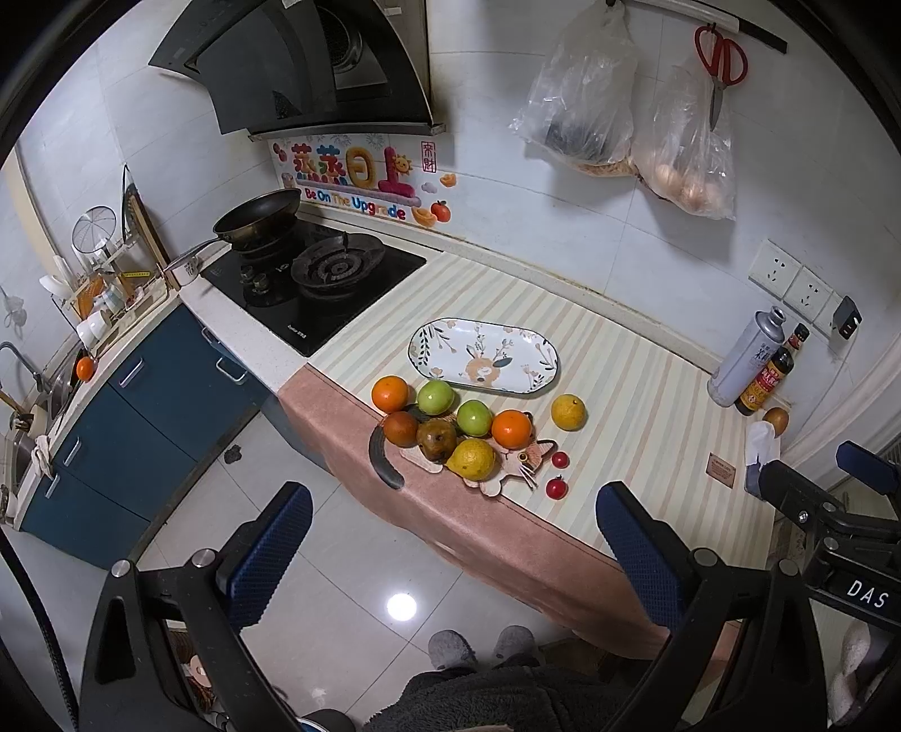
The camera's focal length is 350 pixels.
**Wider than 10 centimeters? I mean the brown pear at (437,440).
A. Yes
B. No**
B. No

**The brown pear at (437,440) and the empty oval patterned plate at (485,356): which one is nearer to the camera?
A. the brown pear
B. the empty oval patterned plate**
A. the brown pear

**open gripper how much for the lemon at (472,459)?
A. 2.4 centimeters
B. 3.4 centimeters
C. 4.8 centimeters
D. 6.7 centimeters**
D. 6.7 centimeters

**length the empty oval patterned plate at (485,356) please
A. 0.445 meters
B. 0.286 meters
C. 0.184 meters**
B. 0.286 meters

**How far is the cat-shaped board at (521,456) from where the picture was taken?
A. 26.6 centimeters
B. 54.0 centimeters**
B. 54.0 centimeters

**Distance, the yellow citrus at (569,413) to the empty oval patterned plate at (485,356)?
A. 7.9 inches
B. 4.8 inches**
A. 7.9 inches

